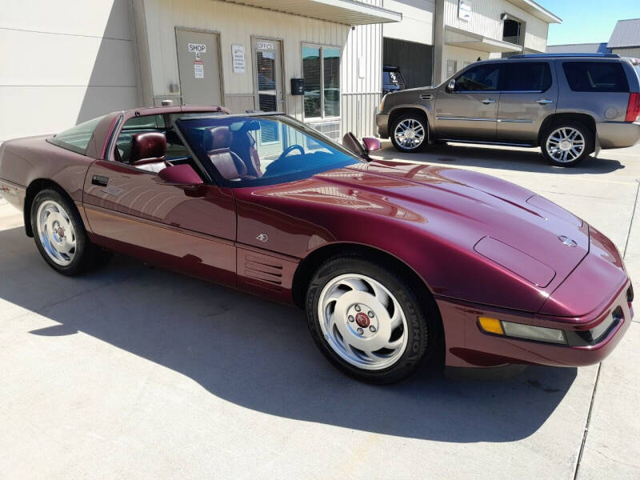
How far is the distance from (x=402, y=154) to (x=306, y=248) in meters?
8.65

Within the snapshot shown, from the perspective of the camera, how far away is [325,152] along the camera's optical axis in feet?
12.1

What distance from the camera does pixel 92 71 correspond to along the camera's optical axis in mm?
7246

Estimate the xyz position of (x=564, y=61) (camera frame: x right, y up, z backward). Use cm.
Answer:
(431, 315, -905)

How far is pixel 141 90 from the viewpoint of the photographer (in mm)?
7840

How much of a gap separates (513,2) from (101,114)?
2232 cm

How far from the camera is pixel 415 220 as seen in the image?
2.51 m

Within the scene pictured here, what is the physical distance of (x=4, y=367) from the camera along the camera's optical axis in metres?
2.83

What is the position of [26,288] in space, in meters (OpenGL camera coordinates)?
(-2.23, -0.37, -3.89)

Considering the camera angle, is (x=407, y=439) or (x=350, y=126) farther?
(x=350, y=126)

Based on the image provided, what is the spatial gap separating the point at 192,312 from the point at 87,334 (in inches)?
26.0

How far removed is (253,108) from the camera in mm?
9703

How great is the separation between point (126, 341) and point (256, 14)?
7868 mm

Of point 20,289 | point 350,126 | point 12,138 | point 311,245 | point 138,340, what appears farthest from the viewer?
point 350,126

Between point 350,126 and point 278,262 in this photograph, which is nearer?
point 278,262

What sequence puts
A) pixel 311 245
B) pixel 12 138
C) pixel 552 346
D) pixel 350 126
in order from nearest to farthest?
pixel 552 346 → pixel 311 245 → pixel 12 138 → pixel 350 126

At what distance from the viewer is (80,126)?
4.13 m

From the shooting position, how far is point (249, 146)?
3293 millimetres

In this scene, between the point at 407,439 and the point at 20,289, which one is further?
the point at 20,289

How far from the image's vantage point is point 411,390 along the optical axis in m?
2.62

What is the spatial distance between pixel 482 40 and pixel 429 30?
2373mm

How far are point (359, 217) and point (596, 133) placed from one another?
7.98 meters

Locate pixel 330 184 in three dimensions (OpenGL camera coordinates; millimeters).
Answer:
(60, 332, -3066)
